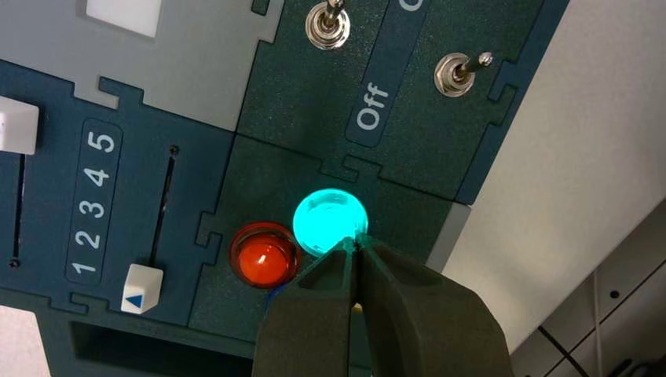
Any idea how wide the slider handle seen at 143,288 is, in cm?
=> About 1.6 centimetres across.
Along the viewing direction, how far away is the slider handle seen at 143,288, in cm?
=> Roughly 14.1 centimetres.
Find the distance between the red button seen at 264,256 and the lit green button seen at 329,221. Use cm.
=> Estimated: 3.2 centimetres.
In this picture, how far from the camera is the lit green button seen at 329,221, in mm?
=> The lit green button seen at 329,221 sits about 144 millimetres away.
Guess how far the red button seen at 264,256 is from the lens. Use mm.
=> I'd say 146 millimetres.
